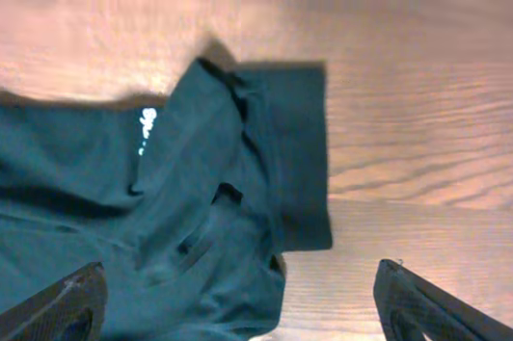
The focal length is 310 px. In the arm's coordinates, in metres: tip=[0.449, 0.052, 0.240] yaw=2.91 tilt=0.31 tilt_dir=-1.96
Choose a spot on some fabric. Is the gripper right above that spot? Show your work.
Fabric: at (174, 193)
Spot straight below the gripper: (228, 176)
Offset right in the image ≈ -0.057 m
Offset up in the image ≈ -0.017 m
Image right, in the arm's axes = (cos(yaw), sin(yaw)) = (cos(2.91), sin(2.91)) = (-0.973, 0.230)
Image up, in the arm's axes = (-sin(yaw), cos(yaw)) = (-0.230, -0.973)
Move = offset right × image right + offset up × image up = -0.057 × (-0.973, 0.230) + (-0.017) × (-0.230, -0.973) = (0.059, 0.003) m
Goal = tip + move = (0.449, 0.052) + (0.059, 0.003) = (0.508, 0.055) m
Distance to move = √(0.059² + 0.003²) = 0.059 m
Lined up (within 0.02 m)? 0.059 ≥ 0.02, so no
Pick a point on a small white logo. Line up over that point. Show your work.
Small white logo: at (149, 115)
Spot straight below the gripper: (228, 176)
Offset right in the image ≈ -0.078 m
Offset up in the image ≈ 0.063 m
Image right, in the arm's axes = (cos(yaw), sin(yaw)) = (cos(2.91), sin(2.91)) = (-0.973, 0.230)
Image up, in the arm's axes = (-sin(yaw), cos(yaw)) = (-0.230, -0.973)
Move = offset right × image right + offset up × image up = -0.078 × (-0.973, 0.230) + 0.063 × (-0.230, -0.973) = (0.061, -0.079) m
Goal = tip + move = (0.449, 0.052) + (0.061, -0.079) = (0.510, -0.027) m
Distance to move = √(0.061² + (-0.079)²) = 0.100 m
Already lined up (within 0.02 m)? 0.100 ≥ 0.02, so no
